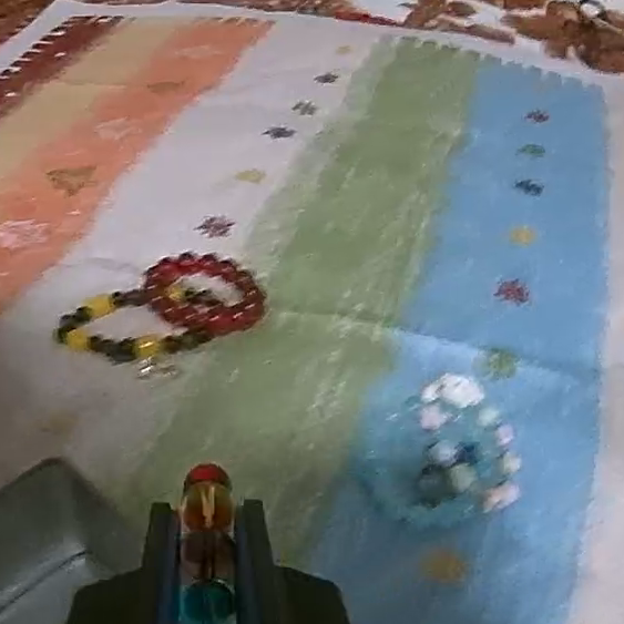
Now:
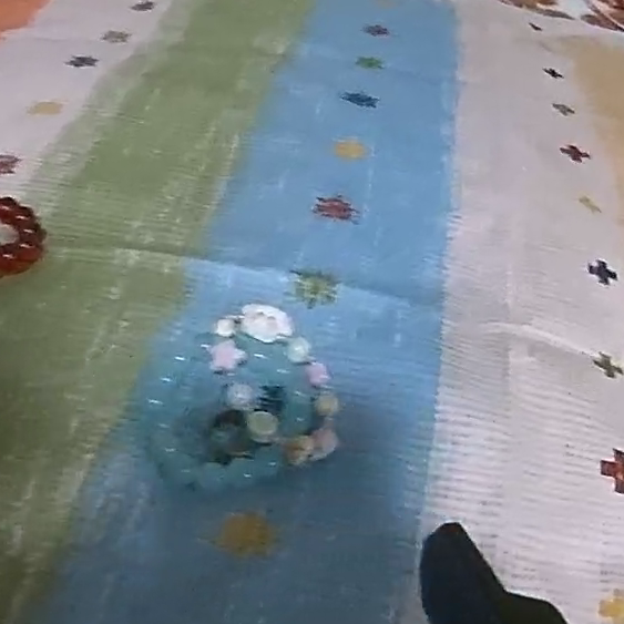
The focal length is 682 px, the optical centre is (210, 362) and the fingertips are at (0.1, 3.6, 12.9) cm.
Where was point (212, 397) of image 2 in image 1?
[419, 451]
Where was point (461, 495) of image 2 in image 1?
[610, 542]
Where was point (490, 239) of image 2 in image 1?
out of view
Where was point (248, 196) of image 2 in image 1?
[439, 276]
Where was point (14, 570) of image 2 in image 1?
[259, 585]
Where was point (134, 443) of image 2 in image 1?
[356, 486]
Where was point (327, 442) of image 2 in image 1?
[510, 494]
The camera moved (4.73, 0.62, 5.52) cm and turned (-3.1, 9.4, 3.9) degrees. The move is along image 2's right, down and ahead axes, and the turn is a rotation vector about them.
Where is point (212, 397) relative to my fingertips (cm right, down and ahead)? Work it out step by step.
Match in image 1: (419, 451)
Lens distortion: too large to triangulate
Depth by eye ≈ 26.9 cm
Right of the camera = (x − centre x) × depth ÷ focal length = (212 − 210) × 26.9 ÷ 682 = 0.1 cm
Down from the camera = (y − centre y) × depth ÷ focal length = (397 − 362) × 26.9 ÷ 682 = 1.4 cm
Offset = (right, down, depth) − fingertips = (0.1, 1.4, 26.9) − (0.1, 3.6, 12.9) = (0.0, -2.2, 14.0) cm
Would closing now pinch that exact spot? no
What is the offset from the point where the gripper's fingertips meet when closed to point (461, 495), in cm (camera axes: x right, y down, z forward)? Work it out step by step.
Match in image 1: (610, 542)
Lens distortion: too large to triangulate
Depth by eye ≈ 23.8 cm
Right of the camera ≈ 9.3 cm
Down from the camera ≈ 5.0 cm
Offset = (right, down, depth) − fingertips = (9.3, 5.0, 23.8) − (0.1, 3.6, 12.9) = (9.2, 1.4, 10.9) cm
Would closing now pinch that exact spot? no
